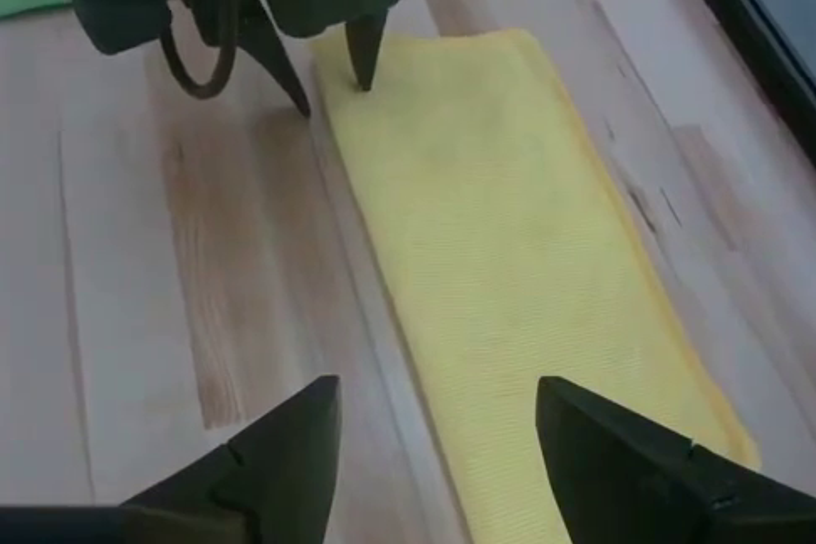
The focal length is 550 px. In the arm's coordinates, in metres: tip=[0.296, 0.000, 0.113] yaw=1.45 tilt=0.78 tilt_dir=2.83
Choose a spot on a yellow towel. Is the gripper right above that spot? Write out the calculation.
Yellow towel: at (526, 291)
Going straight down, the gripper lands at: (353, 468)
Gap right in the image ≈ 0.086 m
Gap up in the image ≈ 0.089 m
Image right, in the arm's axes = (cos(yaw), sin(yaw)) = (cos(1.45), sin(1.45)) = (0.121, 0.993)
Image up, in the arm's axes = (-sin(yaw), cos(yaw)) = (-0.993, 0.121)
Move = gap right · image right + gap up · image up = 0.086 · (0.121, 0.993) + 0.089 · (-0.993, 0.121) = (-0.078, 0.096) m
New position = tip + move = (0.296, 0.000) + (-0.078, 0.096) = (0.218, 0.096) m
Distance to move = √((-0.078)² + 0.096²) = 0.124 m
Lined up (within 0.02 m)? 0.124 ≥ 0.02, so no
